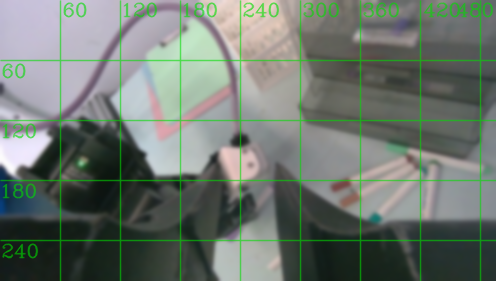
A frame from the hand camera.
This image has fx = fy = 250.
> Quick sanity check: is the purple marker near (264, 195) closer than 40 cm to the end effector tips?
Yes
